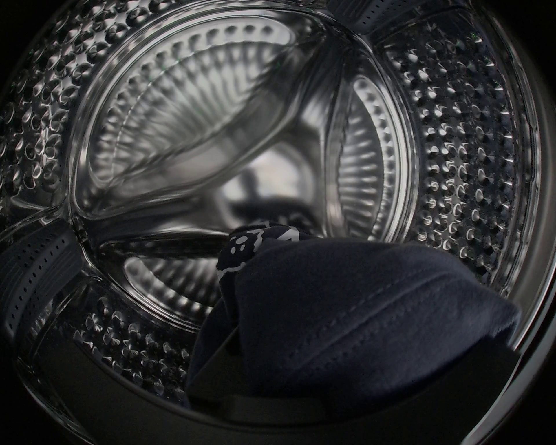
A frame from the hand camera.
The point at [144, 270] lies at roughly 14cm from the camera.
